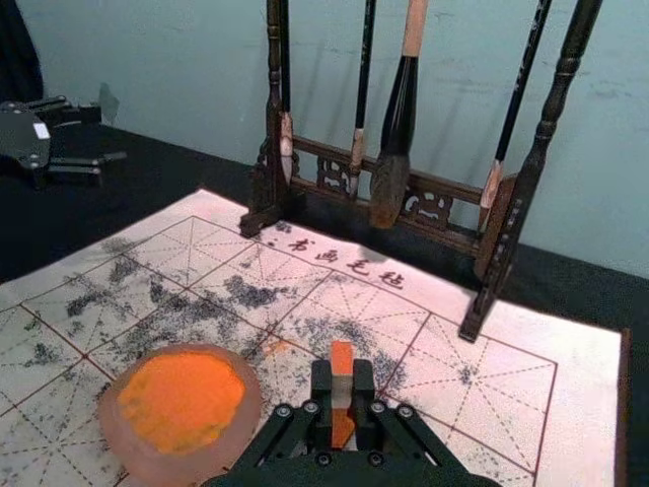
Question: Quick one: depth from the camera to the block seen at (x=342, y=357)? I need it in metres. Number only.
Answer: 0.161

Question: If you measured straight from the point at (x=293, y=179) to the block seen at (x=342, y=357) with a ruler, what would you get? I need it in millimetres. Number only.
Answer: 294

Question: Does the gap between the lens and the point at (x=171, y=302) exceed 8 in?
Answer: yes

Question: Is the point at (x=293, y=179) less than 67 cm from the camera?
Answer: yes

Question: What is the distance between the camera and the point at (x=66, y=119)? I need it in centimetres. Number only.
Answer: 36.5

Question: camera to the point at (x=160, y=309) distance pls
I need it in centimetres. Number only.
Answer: 34.5

